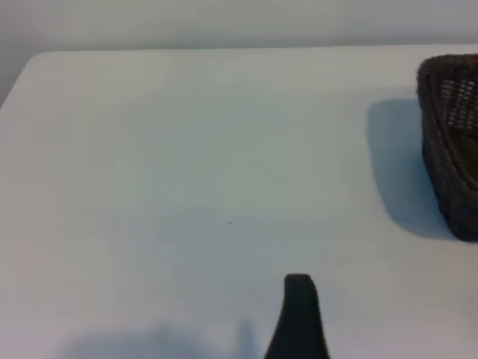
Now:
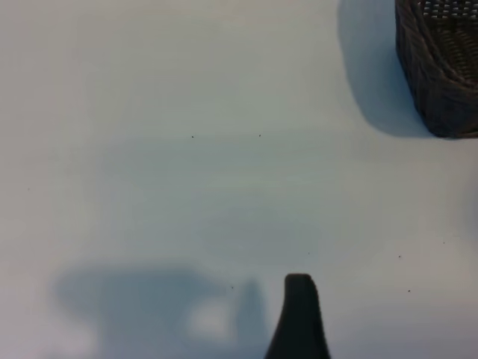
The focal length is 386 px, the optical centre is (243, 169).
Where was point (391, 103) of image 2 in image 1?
[416, 204]
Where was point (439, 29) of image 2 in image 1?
[463, 137]
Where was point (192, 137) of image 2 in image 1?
[227, 218]
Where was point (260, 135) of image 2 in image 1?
[290, 223]
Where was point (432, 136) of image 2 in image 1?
[456, 239]
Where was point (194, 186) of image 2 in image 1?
[225, 266]
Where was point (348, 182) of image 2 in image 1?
[372, 278]
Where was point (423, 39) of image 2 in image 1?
[446, 151]
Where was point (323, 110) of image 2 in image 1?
[351, 204]
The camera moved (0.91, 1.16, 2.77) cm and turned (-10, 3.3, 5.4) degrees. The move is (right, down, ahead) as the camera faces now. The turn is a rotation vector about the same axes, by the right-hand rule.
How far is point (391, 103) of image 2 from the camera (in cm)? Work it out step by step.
Same point in image 1: (416, 204)
Lens distortion: small
With the camera's turn undone = (416, 204) rotated by (10, -3.3, -5.4) degrees = (390, 121)
Parallax in y = 121 - 103 = 18 px
Pixels from centre = 121 - 169 = -48 px
Depth = (focal length · move down - pixels from centre · move ahead) / parallax = (386 · 1.16 - (-48) · 2.77) / 18 = (447.76 - (-132.96)) / 18 = 580.72 / 18 = 32.3 cm
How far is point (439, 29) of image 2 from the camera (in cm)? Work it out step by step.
Same point in image 1: (463, 137)
Lens distortion: small
With the camera's turn undone = (463, 137) rotated by (10, -3.3, -5.4) degrees = (434, 50)
Parallax in y = 50 - 29 = 21 px
Pixels from centre = 50 - 169 = -119 px
Depth = (focal length · move down - pixels from centre · move ahead) / parallax = (386 · 1.16 - (-119) · 2.77) / 21 = (447.76 - (-329.63)) / 21 = 777.39 / 21 = 37.0 cm
